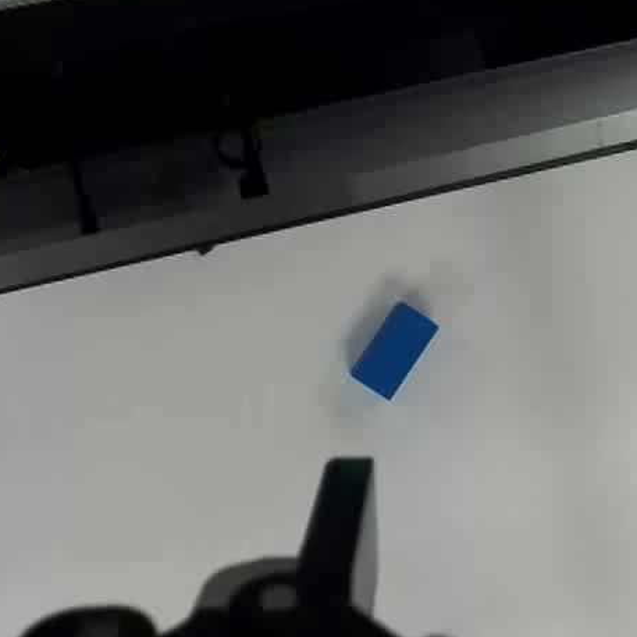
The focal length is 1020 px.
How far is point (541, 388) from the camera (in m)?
0.716
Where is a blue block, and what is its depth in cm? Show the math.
Location: (392, 352)
Endpoints: (370, 387), (419, 312)
Apparent size = sqrt((419 - 370)^2 + (387 - 312)^2) = 90 px
Physical size ≈ 6.0 cm
Distance = focal length * physical size / apparent size = 1020 * 6.0 / 90 = 68.0 cm
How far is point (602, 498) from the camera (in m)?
0.729
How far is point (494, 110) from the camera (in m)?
1.001
